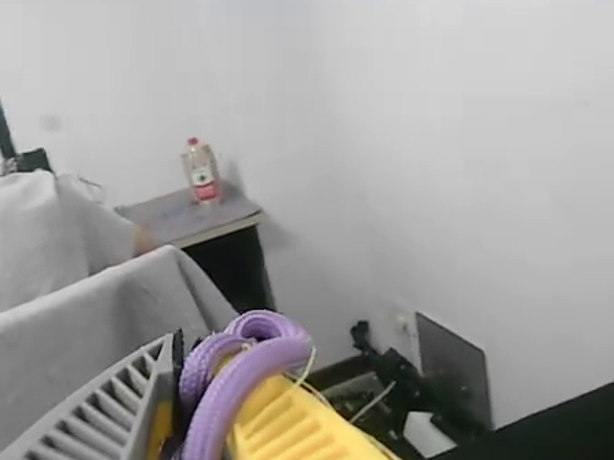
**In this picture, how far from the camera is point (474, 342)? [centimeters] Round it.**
154

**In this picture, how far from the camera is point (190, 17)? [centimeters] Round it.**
203

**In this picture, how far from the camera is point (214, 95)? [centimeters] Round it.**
211

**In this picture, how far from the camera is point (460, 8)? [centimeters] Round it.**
118

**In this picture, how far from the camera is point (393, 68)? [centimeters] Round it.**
145

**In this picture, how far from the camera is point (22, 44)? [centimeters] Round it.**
189

